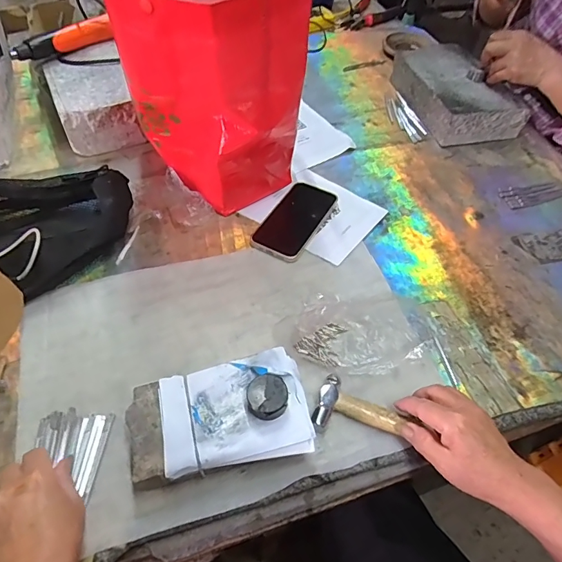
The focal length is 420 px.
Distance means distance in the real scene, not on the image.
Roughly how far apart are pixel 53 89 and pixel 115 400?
1.598 ft

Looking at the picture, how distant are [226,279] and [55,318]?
20.6cm

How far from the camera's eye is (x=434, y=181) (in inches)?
26.34

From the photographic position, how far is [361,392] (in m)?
0.458

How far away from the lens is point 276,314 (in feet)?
1.692

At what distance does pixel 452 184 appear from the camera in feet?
2.197

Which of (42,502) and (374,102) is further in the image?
(374,102)

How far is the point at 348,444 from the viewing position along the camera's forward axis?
0.424m

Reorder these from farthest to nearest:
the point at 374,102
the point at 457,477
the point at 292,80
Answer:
the point at 374,102
the point at 292,80
the point at 457,477

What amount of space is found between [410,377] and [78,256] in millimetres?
437

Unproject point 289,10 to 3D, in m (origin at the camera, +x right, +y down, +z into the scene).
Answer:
(0.008, -0.277, 0.435)

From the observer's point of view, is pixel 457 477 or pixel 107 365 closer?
pixel 457 477

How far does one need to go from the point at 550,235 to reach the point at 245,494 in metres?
0.541

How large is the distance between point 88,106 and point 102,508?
53.6 cm

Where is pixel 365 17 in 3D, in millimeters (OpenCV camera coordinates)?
(197, -618, 995)

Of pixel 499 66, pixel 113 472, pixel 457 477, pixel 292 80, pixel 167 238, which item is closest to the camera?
pixel 457 477

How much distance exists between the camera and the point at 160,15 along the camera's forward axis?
0.401 meters

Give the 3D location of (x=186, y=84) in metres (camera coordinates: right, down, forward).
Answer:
(-0.105, -0.218, 0.470)

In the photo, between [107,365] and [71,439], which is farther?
[107,365]

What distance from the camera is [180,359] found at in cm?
47.8

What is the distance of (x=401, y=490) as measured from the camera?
495mm

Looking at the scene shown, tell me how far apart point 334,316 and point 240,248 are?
0.526ft

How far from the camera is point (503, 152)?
73.7 cm
